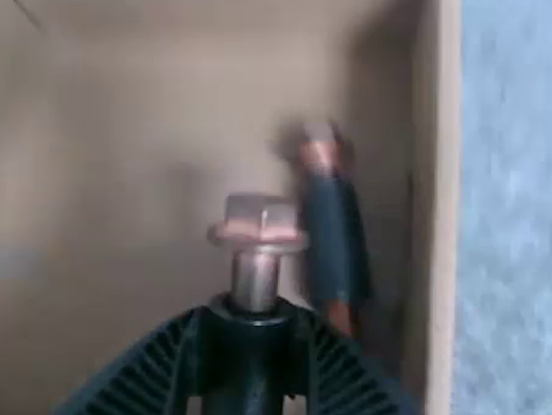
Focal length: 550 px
how far away is the bolt seen at (260, 227) from the cardboard box seen at (81, 234)
Reply in plain English. It's about 10.1 centimetres.
If you measured from the camera, would the sleeve seen at (241, 397) or the spot at pixel (41, 27) be closer? Reply in plain English. The sleeve seen at (241, 397) is closer to the camera.
depth of the spot at pixel (406, 136)
Reply in plain English. Its depth is about 18.5 centimetres.
Depth comparison between the bolt seen at (260, 227) and the cardboard box seen at (81, 234): which is farther? Reply in plain English. The cardboard box.
Would you say the spot at pixel (279, 175) sits under 10 centimetres away from the camera? (yes/no) no
The spot at pixel (435, 110) closer than 6 centimetres to the lens? (yes/no) no
In this image, which is closer: the spot at pixel (313, 380) or the spot at pixel (202, 298)? Reply in plain English. That's the spot at pixel (313, 380).
Say the depth of the spot at pixel (121, 192). Reply in plain English. It's roughly 19.4 centimetres from the lens.
